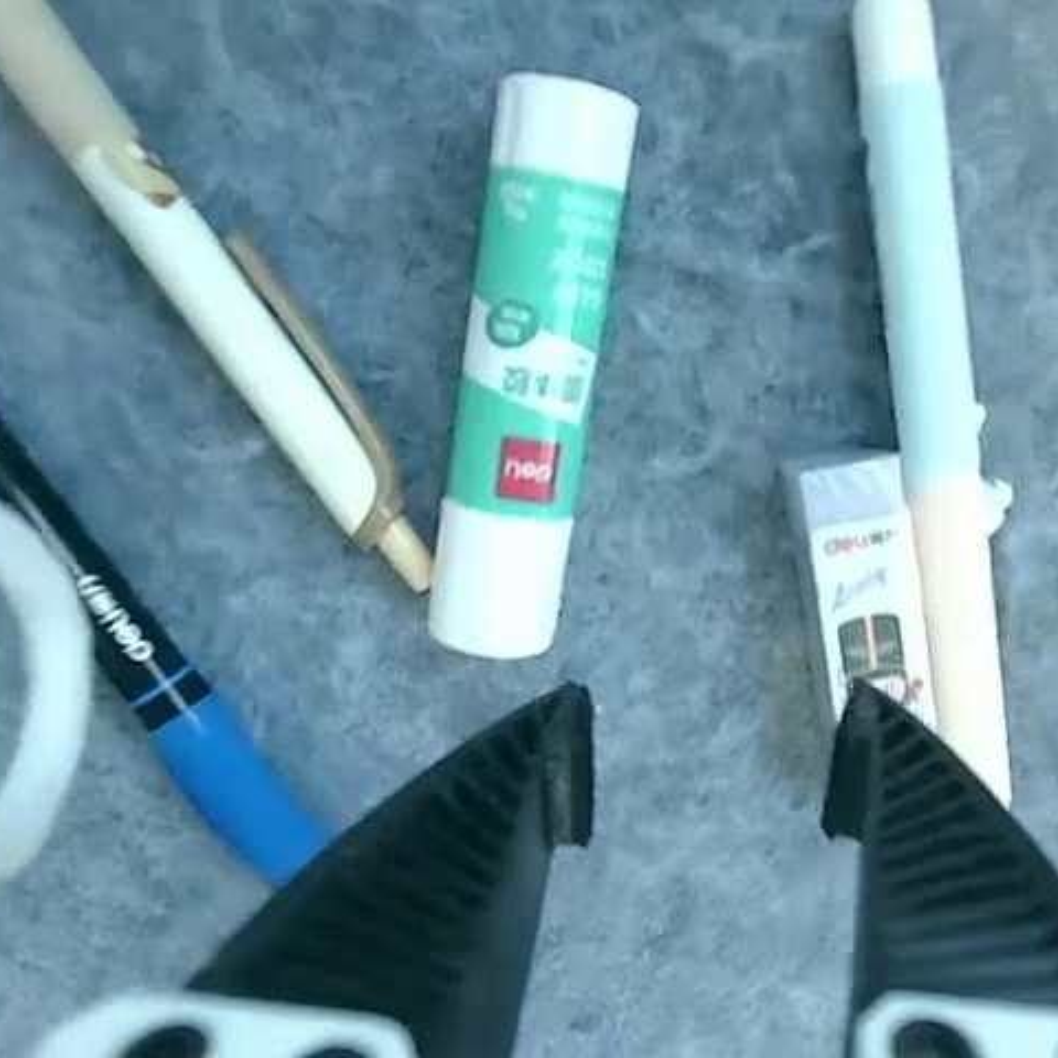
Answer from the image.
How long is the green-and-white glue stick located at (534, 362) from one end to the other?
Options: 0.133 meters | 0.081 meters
0.081 meters
